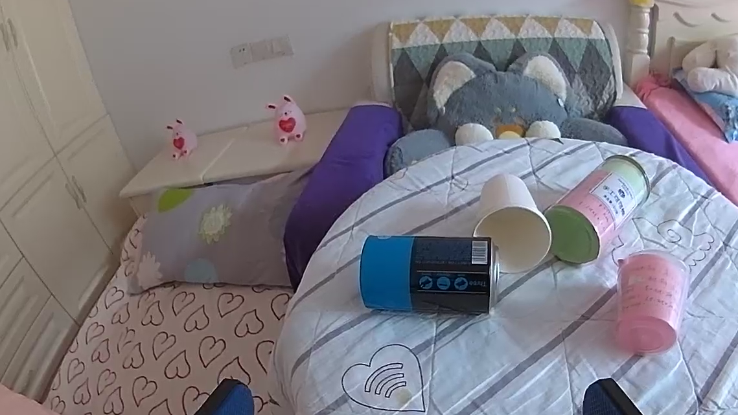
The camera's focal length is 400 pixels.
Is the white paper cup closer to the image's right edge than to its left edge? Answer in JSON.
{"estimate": "yes"}

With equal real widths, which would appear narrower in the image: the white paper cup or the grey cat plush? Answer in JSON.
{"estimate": "the grey cat plush"}

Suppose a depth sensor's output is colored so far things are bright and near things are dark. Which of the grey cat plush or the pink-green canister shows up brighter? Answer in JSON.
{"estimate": "the grey cat plush"}

